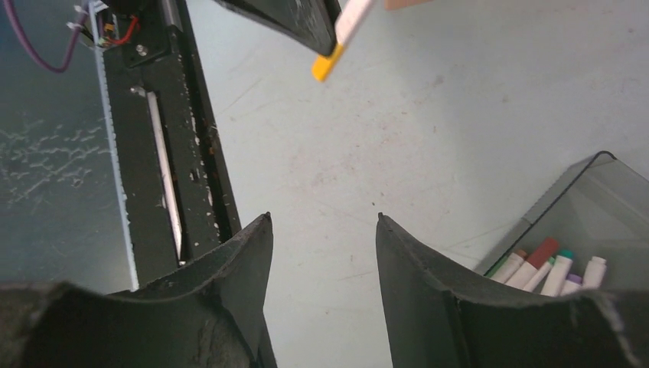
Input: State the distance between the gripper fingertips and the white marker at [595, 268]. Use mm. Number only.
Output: 285
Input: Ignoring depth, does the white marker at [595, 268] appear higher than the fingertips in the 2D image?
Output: no
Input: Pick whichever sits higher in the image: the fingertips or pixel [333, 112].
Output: pixel [333, 112]
